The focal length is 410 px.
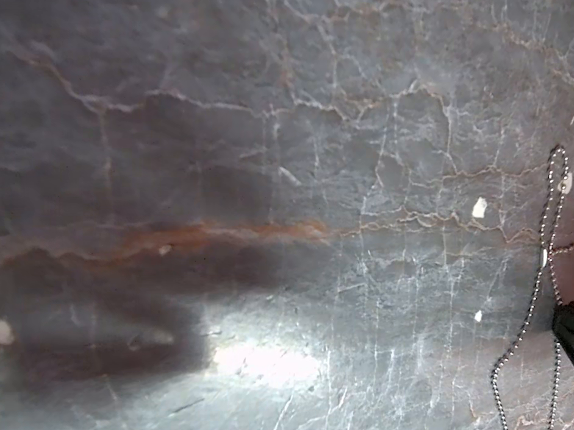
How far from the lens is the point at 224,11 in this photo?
0.102m

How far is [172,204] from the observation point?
106 millimetres

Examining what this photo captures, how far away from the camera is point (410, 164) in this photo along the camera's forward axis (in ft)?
0.421

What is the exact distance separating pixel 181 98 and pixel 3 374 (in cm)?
7.1

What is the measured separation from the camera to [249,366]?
0.123 metres

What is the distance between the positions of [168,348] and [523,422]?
0.596ft

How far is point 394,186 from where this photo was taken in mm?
128

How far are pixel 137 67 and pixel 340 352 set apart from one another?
9.4cm

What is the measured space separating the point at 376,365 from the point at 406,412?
1.17 inches

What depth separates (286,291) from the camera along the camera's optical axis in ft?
0.400

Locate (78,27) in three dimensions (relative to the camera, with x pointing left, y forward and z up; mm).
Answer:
(40, 94, 34)

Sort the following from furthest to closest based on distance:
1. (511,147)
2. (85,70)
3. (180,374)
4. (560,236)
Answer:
(560,236)
(511,147)
(180,374)
(85,70)

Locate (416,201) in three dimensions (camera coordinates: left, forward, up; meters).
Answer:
(-0.043, 0.132, 0.004)

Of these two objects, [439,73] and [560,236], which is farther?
[560,236]

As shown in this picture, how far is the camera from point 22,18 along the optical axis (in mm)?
91

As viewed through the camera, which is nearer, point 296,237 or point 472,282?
point 296,237

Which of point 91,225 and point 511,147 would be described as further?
point 511,147

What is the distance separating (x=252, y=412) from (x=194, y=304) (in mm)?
40

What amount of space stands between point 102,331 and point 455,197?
11.3cm

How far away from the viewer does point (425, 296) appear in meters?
0.143

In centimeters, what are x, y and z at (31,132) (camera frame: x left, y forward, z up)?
(5.0, 9.4, 1.5)

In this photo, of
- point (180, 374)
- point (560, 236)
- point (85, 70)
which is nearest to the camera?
point (85, 70)

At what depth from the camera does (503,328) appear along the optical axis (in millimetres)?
163
